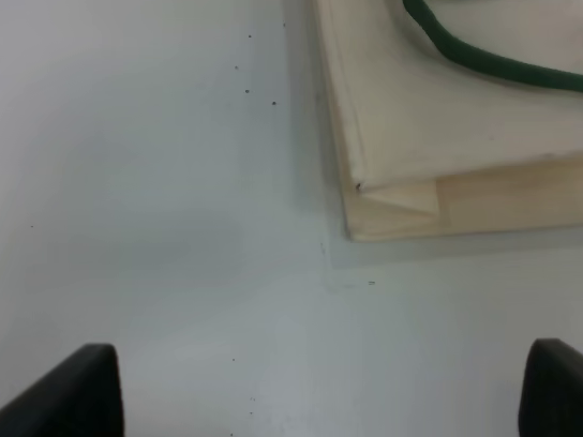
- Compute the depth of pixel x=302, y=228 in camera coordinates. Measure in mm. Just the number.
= 417
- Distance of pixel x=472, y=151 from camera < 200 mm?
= No
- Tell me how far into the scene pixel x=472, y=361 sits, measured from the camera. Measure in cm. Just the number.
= 36.6
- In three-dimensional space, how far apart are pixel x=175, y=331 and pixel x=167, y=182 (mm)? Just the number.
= 110
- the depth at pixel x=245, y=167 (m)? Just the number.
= 0.445
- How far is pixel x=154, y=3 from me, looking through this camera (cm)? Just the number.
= 54.2
